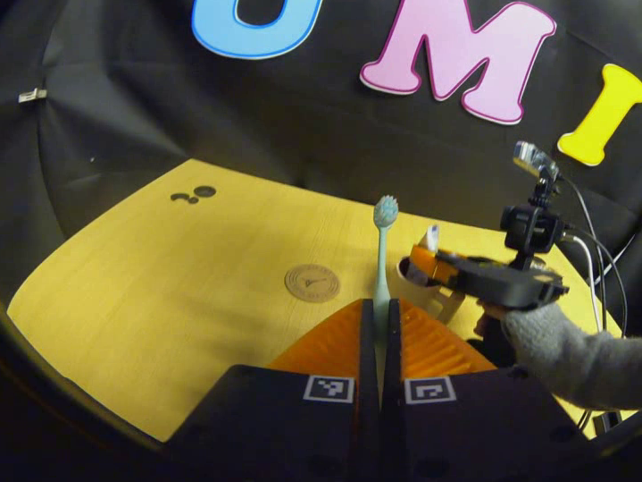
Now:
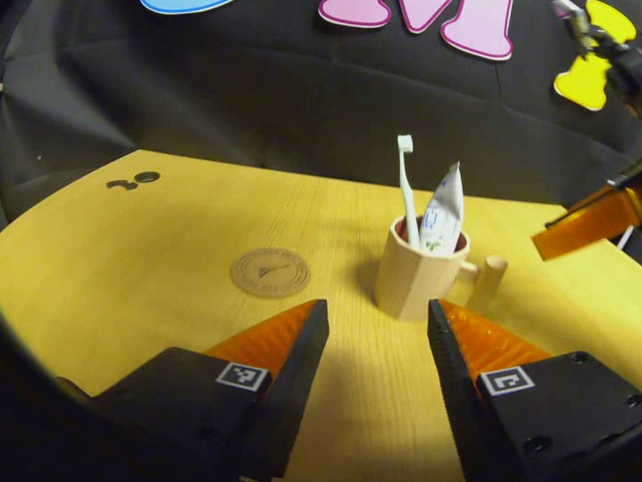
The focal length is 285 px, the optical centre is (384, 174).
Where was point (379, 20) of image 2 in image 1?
[410, 87]
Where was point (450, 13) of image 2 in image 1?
[472, 82]
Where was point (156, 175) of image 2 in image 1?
[213, 190]
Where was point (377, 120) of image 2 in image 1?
[400, 164]
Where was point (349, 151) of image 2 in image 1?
[375, 184]
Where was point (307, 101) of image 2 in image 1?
[345, 144]
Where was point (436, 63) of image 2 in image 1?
[454, 126]
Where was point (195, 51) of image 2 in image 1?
[250, 92]
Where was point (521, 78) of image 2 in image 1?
[527, 137]
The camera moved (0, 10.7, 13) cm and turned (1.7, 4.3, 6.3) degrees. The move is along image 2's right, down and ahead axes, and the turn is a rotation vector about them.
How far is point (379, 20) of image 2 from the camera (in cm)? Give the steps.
Same point in image 1: (410, 87)
Lens distortion: too large to triangulate
Depth by eye ≈ 41.3 cm
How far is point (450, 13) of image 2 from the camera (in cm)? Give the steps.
Same point in image 1: (472, 82)
Lens distortion: too large to triangulate
Depth by eye ≈ 41.8 cm
